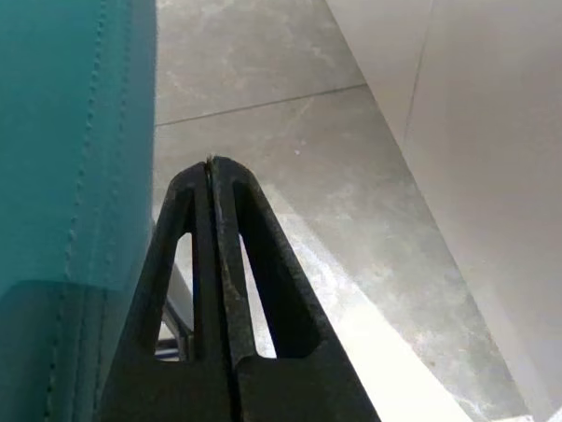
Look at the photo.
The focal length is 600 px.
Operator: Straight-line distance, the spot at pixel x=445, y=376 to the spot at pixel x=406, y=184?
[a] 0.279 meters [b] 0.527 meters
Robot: a
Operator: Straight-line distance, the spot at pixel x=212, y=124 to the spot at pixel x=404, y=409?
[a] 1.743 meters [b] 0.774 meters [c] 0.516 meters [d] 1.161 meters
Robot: c
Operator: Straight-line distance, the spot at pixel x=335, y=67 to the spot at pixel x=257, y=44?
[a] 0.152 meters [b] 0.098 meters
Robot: a
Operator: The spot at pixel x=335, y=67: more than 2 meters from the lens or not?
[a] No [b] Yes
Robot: a
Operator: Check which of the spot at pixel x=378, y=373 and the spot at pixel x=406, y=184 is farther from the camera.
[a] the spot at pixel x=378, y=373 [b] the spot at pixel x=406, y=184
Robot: b
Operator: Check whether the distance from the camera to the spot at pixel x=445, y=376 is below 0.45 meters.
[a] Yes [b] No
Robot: b
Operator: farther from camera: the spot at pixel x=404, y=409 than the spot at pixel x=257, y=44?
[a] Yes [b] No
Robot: b
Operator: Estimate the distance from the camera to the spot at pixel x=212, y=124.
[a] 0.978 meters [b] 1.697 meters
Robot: a
